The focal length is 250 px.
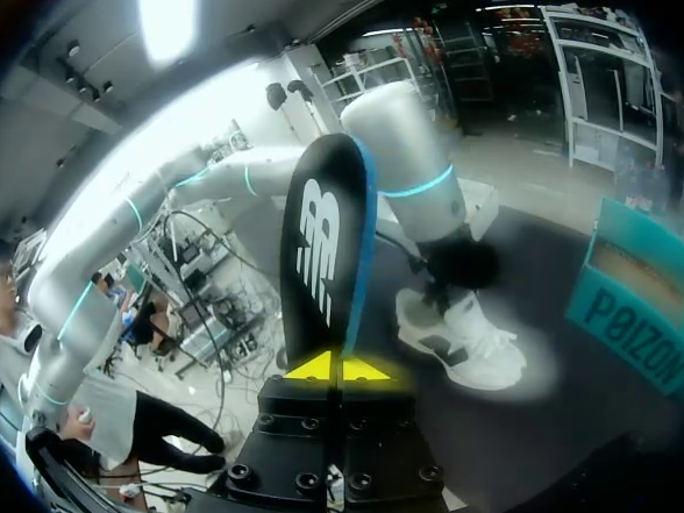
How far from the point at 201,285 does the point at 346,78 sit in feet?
15.163

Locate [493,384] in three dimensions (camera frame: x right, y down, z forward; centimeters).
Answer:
(25.8, 21.5, 31.6)

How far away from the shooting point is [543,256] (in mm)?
476

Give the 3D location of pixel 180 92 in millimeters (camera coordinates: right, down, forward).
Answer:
(-2730, -2820, 2809)

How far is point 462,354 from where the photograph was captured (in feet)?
1.194

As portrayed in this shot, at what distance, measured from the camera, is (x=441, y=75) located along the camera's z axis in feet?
8.172

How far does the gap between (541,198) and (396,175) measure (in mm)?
2208

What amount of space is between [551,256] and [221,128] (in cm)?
178.3

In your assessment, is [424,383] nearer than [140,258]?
Yes

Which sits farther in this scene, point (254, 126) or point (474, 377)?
point (254, 126)

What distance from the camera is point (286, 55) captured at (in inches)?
141.93

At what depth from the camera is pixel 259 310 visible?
203.7 centimetres

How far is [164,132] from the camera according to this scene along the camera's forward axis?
2905 millimetres

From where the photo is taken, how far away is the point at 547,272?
44.2 cm

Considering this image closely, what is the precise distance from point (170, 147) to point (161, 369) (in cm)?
335.3

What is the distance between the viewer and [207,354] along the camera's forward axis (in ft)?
5.696

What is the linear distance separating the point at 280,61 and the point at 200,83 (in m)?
1.664

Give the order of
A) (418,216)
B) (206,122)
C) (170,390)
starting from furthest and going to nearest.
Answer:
(206,122) → (170,390) → (418,216)

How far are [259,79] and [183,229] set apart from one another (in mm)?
3072

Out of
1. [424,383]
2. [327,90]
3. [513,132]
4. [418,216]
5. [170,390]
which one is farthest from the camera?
[327,90]

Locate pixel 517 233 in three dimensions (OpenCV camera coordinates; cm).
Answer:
(49.8, -6.9, 56.9)

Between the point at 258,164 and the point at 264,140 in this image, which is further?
the point at 264,140

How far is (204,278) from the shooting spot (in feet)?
7.216
